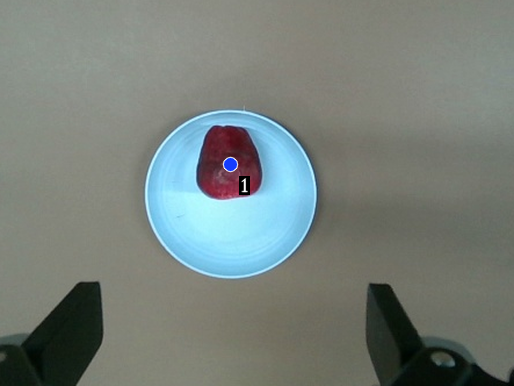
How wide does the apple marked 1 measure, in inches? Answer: 2.5 inches
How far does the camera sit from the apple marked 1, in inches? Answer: 18.2 inches
